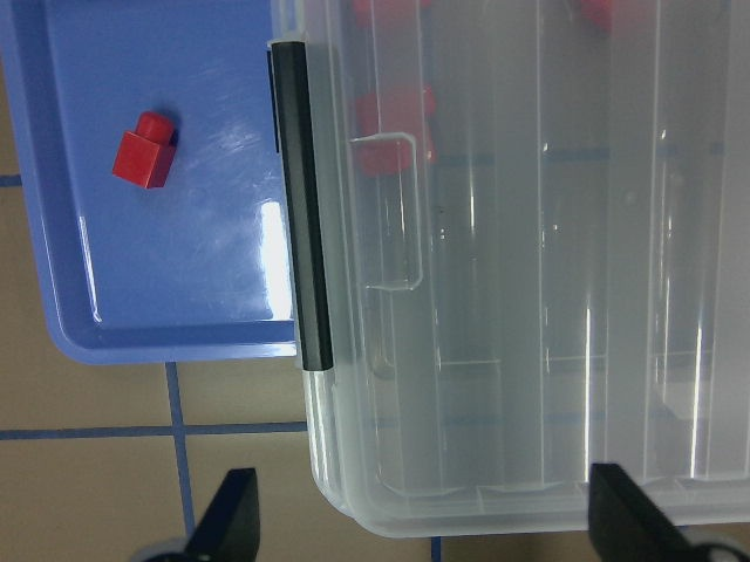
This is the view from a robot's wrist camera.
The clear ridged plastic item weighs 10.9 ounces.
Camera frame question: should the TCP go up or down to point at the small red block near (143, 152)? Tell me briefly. Up, toward the small red block near (143, 152).
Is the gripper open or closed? Open
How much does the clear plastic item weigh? The clear plastic item weighs 10.9 ounces.
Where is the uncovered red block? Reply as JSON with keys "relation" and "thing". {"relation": "on", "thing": "blue tray"}
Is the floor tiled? Yes, it is
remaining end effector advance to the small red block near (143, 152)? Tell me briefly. Approx. 29.0 centimetres.
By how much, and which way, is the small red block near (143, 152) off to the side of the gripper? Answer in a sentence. It's 20.1 centimetres left.
